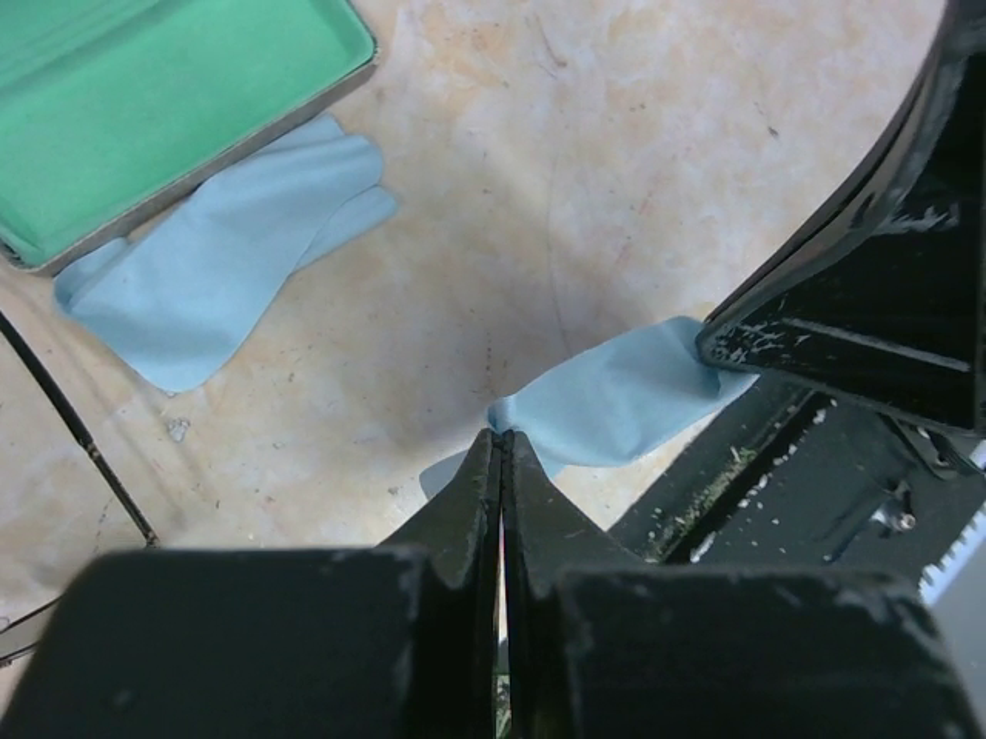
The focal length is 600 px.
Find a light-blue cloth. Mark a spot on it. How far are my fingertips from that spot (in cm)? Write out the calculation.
Where the fingertips would meet: pixel (504, 448), depth ≈ 14.9 cm
Light-blue cloth: pixel (173, 300), depth ≈ 22.7 cm
Ahead = object depth − fingertip depth = 22.7 − 14.9 = 7.8 cm
Right of the fingertips ≈ -12.5 cm
Down from the fingertips ≈ -4.6 cm
Total distance = √(ahead² + right² + down²) = √(7.8² + (-12.5)² + (-4.6)²) = 15.4 cm
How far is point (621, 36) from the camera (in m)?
0.29
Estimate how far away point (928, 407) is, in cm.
15.3
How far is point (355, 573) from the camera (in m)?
0.03
